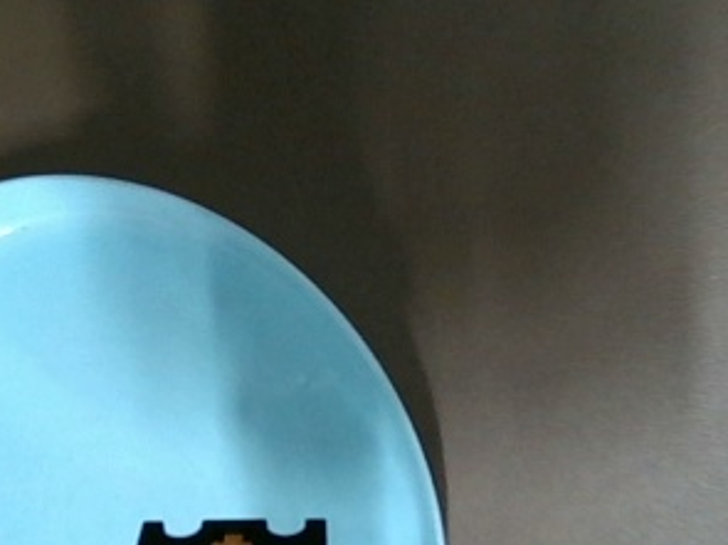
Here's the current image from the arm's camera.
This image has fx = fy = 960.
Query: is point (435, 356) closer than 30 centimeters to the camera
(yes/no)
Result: yes
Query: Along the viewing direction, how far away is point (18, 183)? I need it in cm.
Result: about 22.3 centimeters
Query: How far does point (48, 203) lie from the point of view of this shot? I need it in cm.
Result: about 22.8 centimeters
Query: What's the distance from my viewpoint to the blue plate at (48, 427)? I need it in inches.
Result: about 9.6 inches
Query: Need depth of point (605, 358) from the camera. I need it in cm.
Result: about 20.9 centimeters
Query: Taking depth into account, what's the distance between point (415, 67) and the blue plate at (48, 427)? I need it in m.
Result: about 0.130 meters
